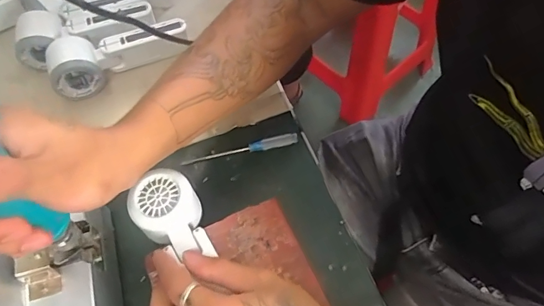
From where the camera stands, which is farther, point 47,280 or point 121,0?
point 121,0

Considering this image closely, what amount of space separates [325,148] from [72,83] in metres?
0.359

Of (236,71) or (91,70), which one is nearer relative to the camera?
(236,71)

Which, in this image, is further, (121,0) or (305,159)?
(121,0)

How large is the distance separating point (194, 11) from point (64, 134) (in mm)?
358

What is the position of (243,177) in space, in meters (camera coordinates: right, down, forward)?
(-0.031, 0.026, 0.452)

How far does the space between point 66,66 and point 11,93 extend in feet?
0.371

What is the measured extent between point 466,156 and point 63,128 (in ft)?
1.224

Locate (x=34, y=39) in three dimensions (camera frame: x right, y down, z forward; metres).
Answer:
(-0.277, -0.132, 0.471)

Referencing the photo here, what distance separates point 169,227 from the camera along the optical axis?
0.354m

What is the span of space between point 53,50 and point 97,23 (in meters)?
0.060

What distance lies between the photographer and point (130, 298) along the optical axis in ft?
1.303

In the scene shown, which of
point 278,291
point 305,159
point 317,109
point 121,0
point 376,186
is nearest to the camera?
point 278,291

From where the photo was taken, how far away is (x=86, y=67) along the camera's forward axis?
46.5 centimetres

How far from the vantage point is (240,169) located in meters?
0.454

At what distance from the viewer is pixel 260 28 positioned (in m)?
0.375

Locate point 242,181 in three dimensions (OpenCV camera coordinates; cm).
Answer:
(-3.2, 3.1, 45.1)

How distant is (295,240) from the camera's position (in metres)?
0.377

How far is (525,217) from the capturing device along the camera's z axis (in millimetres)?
353

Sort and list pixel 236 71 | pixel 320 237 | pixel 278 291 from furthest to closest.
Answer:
pixel 320 237
pixel 236 71
pixel 278 291

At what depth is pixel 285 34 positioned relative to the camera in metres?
0.390

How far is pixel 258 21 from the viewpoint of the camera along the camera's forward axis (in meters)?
0.375

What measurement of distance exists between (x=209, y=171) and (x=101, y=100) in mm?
172
